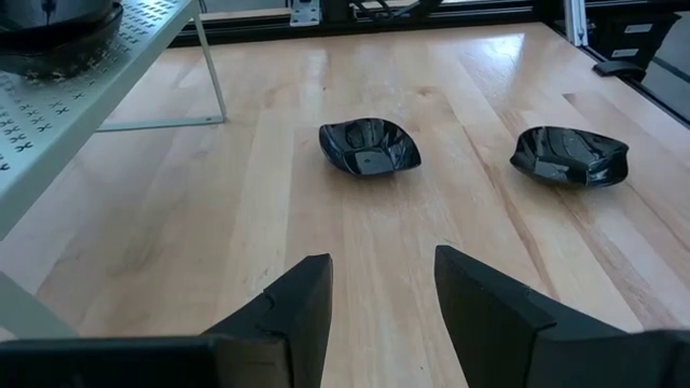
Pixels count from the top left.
> Tell me how wide the squarish plate at pixel (368,146) is.
Approx. 8.5 cm.
> Can you tell how far the squarish plate at pixel (368,146) is from the camera?
Approx. 34.4 cm.
> dist the squarish plate at pixel (368,146) to the wavy-edged plate at pixel (569,154)?
Approx. 18.0 cm.
